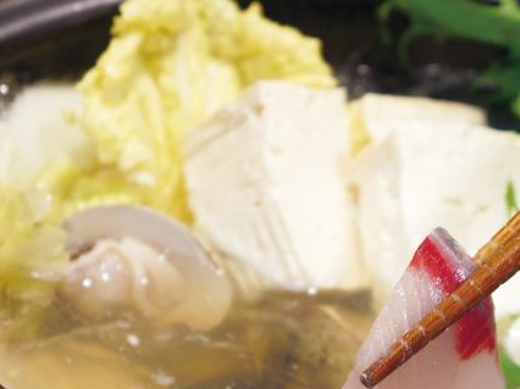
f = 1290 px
Q1. 100 mm of clearance, enough for the white tofu block located at [276, 189]? (Y/N)
A1. Y.

Q2. Guess the length of the clam located at [142, 267]. Use millimeters.
A2. 44 mm.

Q3. Depth of the white tofu block located at [276, 189] from the viewer, in millimeters?
A3. 329 mm.

